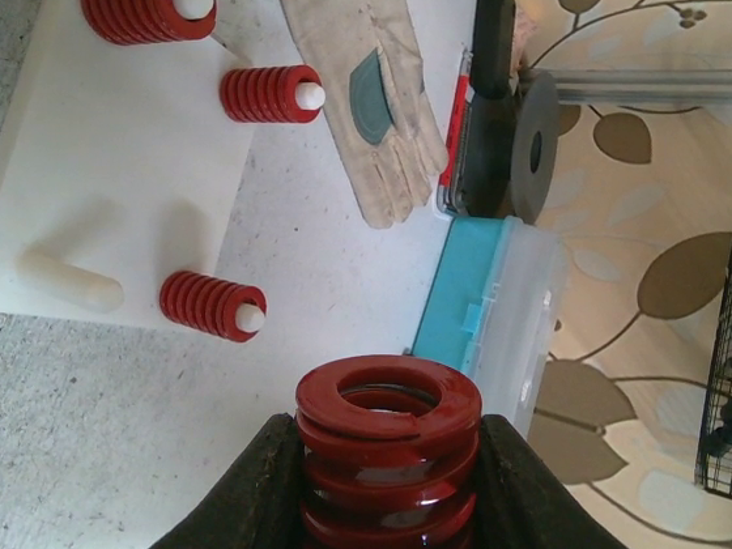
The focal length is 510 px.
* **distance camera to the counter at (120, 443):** 297 mm.
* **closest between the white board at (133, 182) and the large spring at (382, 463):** The large spring.
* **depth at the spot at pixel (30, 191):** 219 mm.
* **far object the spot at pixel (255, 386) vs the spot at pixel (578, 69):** The spot at pixel (578, 69).
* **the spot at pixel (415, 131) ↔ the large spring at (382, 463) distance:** 414 mm.
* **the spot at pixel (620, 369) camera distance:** 650 mm.
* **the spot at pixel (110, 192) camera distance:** 247 mm.
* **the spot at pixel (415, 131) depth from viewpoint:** 456 mm.
